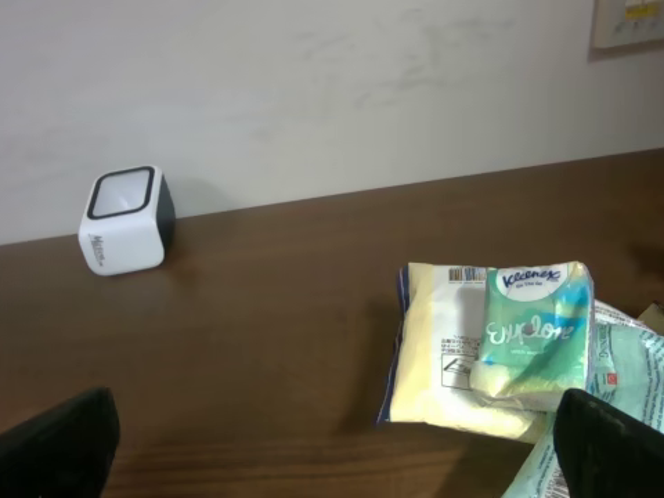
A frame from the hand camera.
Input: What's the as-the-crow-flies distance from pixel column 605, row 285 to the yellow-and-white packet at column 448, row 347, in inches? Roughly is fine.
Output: Estimated: 8 in.
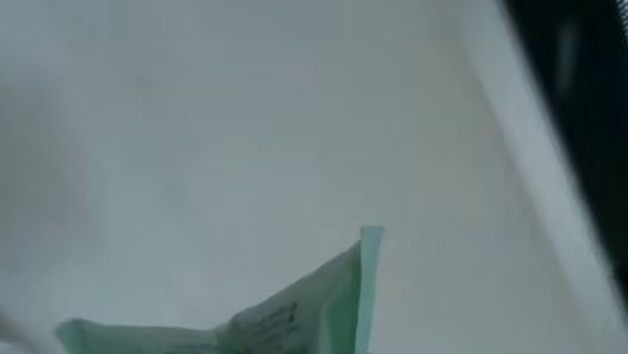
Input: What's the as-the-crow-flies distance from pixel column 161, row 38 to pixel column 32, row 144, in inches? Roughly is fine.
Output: Estimated: 4 in.
